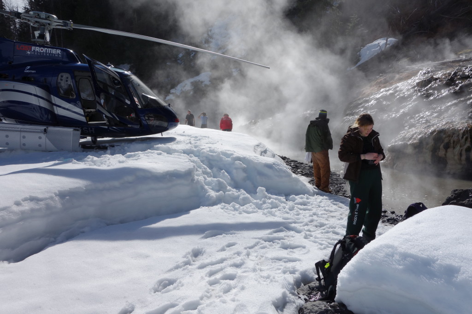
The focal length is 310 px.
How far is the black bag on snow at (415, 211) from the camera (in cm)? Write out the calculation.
Opposite edges: (404, 218), (426, 207)
Actual span ≈ 30.3 cm
Span in the image = √((426 - 404)² + (218 - 207)²) = 25 px
Distance = focal length × actual span / span in the image = 310 × 30.3 / 25 = 375.7 cm
